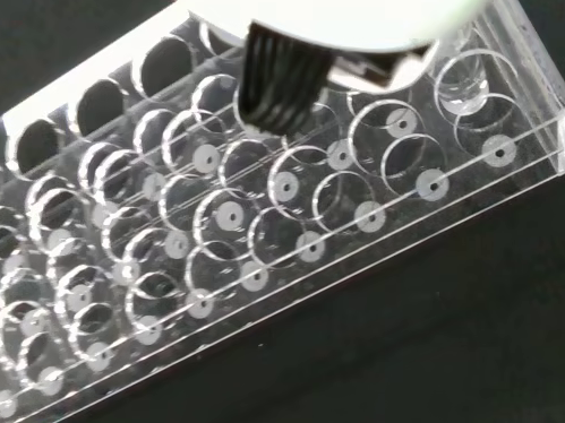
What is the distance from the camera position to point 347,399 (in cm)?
24.3

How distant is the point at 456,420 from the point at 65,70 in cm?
21.6

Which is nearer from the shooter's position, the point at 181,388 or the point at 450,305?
the point at 450,305

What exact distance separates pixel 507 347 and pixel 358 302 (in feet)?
0.173

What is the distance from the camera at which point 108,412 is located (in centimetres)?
27.7

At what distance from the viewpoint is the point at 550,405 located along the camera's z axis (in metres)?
0.218

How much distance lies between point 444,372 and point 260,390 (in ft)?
0.223

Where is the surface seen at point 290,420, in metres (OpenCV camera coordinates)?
(0.003, 0.075, 0.249)

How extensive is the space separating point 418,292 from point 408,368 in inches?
1.04

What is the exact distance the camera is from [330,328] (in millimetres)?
248

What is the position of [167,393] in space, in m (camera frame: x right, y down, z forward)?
(-0.044, 0.070, 0.269)

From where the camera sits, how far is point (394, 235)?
9.48 inches

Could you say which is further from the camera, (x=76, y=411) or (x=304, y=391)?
(x=76, y=411)

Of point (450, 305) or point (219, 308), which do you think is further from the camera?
point (219, 308)

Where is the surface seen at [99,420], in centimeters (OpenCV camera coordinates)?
(-7.2, 8.3, 27.8)

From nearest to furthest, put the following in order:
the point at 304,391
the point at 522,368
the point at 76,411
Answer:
1. the point at 522,368
2. the point at 304,391
3. the point at 76,411

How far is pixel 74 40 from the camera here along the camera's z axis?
309 mm

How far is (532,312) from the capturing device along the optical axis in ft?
0.734

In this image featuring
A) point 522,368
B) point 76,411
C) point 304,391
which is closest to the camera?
point 522,368

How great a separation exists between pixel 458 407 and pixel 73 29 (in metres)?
0.223

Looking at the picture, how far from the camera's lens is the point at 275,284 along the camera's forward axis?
255 millimetres

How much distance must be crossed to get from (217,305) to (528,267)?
0.113m

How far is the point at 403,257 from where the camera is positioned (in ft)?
0.793
